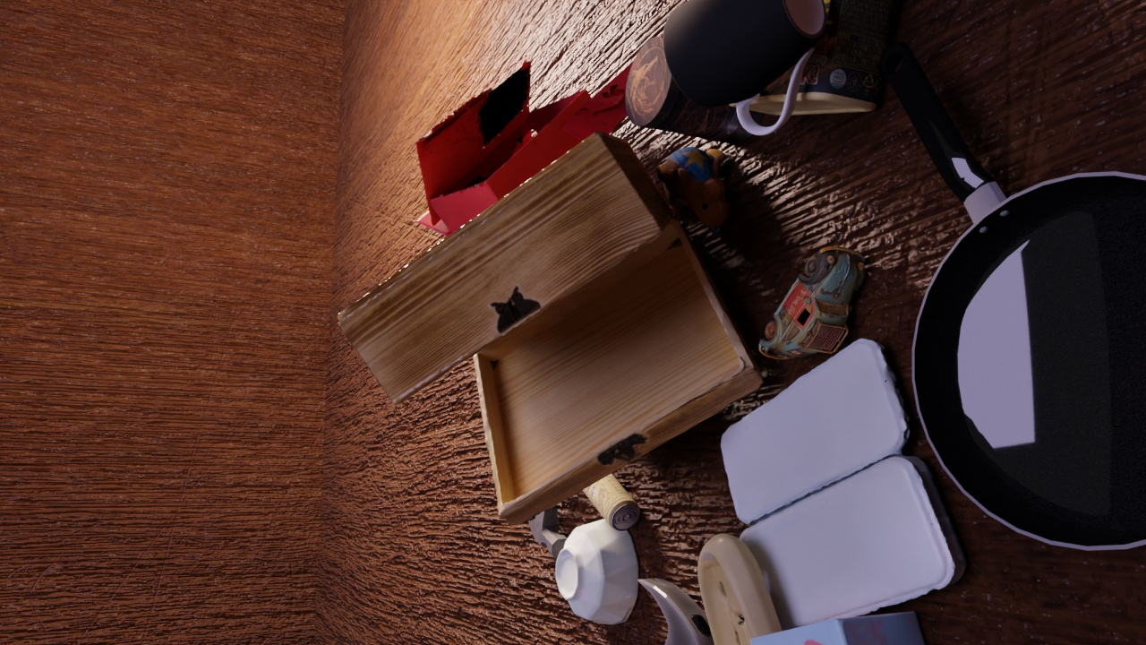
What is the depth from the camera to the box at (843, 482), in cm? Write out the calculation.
Edge pixels: (808, 372), (899, 604)
True size across the line of sight ≈ 19.4 cm
Size in pixels = √((899 - 808)² + (604 - 372)²) = 249 px
Focal length ≈ 820 px
Depth = focal length · true size / size in pixels = 820 · 19.4 / 249 = 63.9 cm
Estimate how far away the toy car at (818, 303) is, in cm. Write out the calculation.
Edge pixels: (853, 250), (783, 359)
True size across the line of sight ≈ 10.1 cm
Size in pixels = √((853 - 783)² + (359 - 250)²) = 130 px
Depth = focal length · true size / size in pixels = 820 · 10.1 / 130 = 63.7 cm
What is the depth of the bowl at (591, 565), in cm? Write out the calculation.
Edge pixels: (600, 519), (600, 624)
True size across the line of sight ≈ 11.8 cm
Size in pixels = 624 - 519 = 105 px
Depth = focal length · true size / size in pixels = 820 · 11.8 / 105 = 92.2 cm
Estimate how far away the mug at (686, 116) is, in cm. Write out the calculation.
Edge pixels: (646, 41), (746, 141)
True size across the line of sight ≈ 13.0 cm
Size in pixels = √((746 - 646)² + (141 - 41)²) = 141 px
Depth = focal length · true size / size in pixels = 820 · 13.0 / 141 = 75.6 cm
